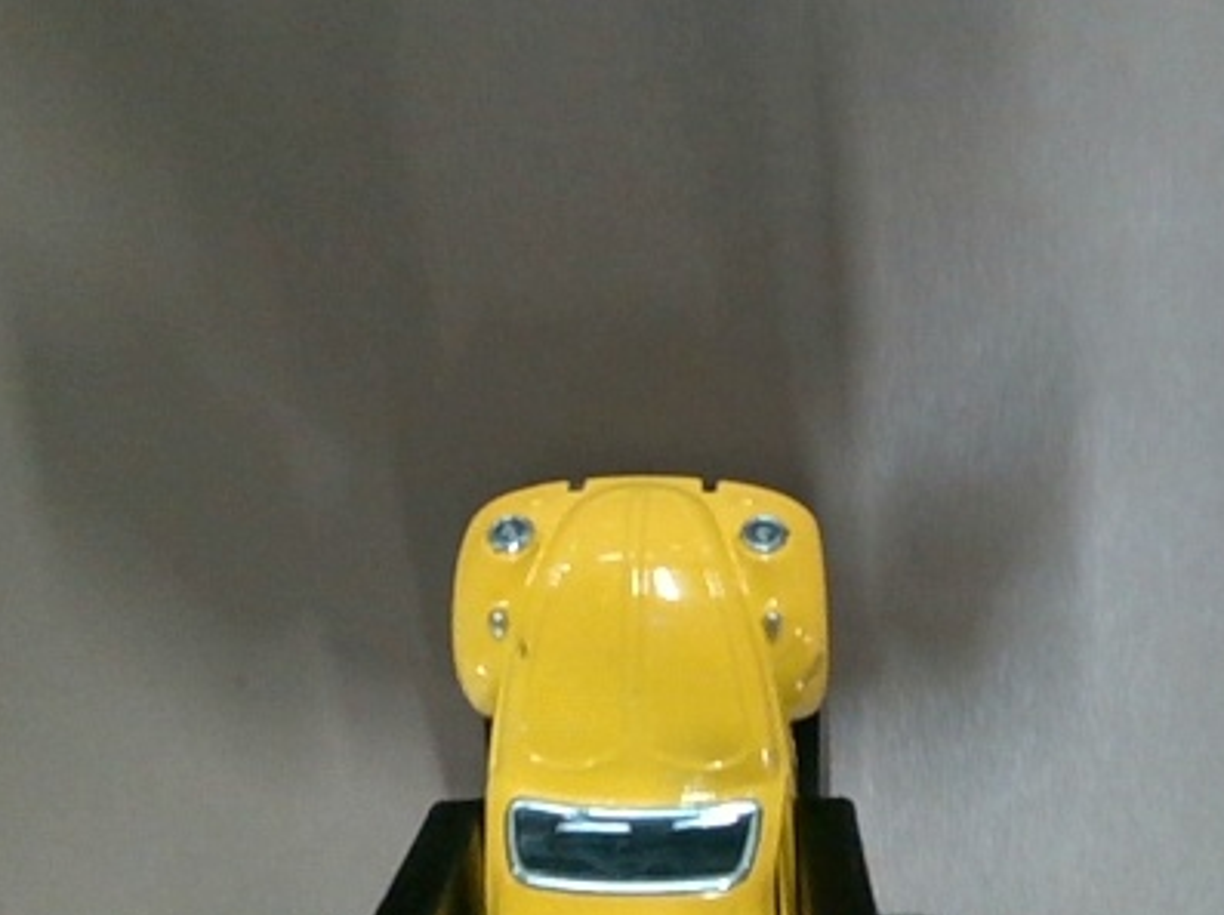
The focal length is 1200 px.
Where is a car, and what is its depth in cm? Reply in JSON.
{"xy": [639, 836], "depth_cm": 13.1}
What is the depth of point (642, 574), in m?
0.139
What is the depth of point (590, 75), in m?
0.148
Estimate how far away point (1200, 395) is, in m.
0.152
